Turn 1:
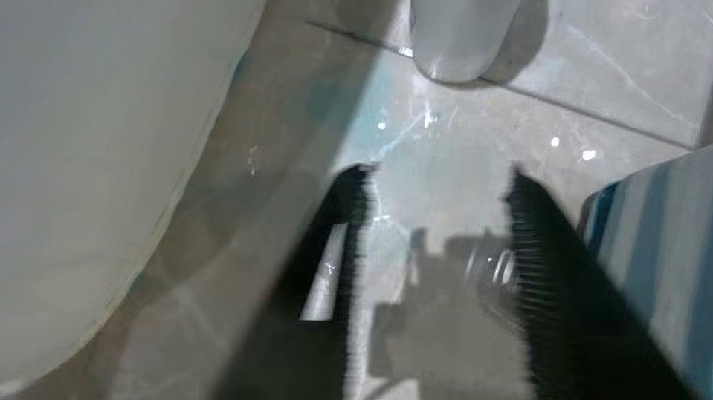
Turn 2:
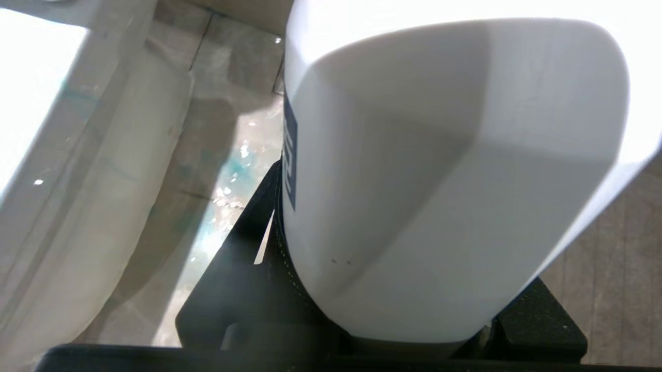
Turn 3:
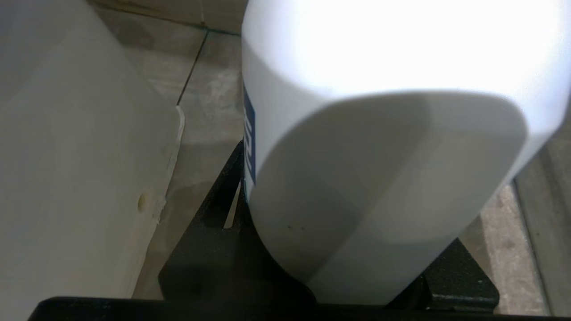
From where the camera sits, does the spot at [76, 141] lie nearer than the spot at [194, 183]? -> Yes
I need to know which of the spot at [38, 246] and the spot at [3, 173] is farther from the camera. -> The spot at [38, 246]
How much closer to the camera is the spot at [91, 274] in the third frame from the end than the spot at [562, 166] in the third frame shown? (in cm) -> 7.3 cm
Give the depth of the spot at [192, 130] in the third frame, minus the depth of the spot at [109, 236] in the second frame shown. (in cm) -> -14.3 cm
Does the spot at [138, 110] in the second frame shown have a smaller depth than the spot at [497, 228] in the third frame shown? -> No
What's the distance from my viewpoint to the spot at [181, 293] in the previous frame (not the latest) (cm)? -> 58.5 cm
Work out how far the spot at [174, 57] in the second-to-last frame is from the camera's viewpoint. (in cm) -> 66.0 cm
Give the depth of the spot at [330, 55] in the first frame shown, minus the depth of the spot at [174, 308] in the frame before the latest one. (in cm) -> -22.7 cm
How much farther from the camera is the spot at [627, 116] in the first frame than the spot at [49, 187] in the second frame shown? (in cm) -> 8.6 cm
